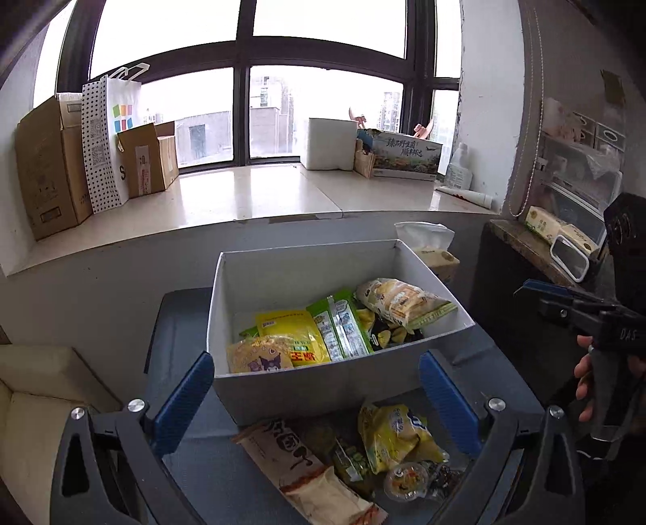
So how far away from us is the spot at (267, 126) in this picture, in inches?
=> 31.6
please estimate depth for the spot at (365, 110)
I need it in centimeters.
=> 85.8
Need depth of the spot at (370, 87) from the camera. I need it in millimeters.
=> 794
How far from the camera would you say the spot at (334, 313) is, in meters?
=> 0.376
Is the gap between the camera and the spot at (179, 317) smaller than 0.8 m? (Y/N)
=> Y
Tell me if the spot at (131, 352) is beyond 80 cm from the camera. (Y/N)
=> N
